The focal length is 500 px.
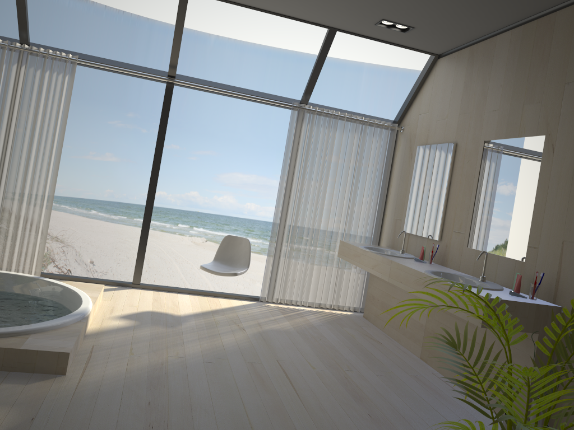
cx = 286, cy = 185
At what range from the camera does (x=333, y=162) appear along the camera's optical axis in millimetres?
5249

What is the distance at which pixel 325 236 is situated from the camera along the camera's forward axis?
5203 millimetres

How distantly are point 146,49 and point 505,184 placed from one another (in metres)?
13.0

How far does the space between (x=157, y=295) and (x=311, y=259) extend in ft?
5.25

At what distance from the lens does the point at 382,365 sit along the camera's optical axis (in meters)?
3.76

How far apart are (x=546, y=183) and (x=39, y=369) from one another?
3246 millimetres

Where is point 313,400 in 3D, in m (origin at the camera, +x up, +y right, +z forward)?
(-1.26, 0.15, 2.91)

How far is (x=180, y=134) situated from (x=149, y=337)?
12.0 meters

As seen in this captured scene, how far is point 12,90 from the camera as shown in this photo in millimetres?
4493

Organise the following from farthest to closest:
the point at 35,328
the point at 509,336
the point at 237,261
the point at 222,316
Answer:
the point at 237,261, the point at 222,316, the point at 35,328, the point at 509,336

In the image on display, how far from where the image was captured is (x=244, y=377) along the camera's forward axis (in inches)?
121

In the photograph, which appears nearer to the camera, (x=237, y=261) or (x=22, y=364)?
(x=22, y=364)

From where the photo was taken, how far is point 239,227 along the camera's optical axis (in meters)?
15.3

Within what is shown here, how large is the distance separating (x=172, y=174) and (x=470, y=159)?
1192cm

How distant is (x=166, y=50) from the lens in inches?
582

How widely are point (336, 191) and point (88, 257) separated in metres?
11.2

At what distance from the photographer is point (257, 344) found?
377 centimetres

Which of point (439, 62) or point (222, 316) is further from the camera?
point (439, 62)

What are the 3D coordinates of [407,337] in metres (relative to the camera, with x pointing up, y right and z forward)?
(-1.34, 1.06, 4.34)

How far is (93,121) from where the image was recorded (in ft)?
46.3

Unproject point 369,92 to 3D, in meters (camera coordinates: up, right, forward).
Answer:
(2.89, 2.57, 15.40)

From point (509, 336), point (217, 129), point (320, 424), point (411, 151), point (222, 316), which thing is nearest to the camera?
point (509, 336)

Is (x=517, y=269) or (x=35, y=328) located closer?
(x=35, y=328)
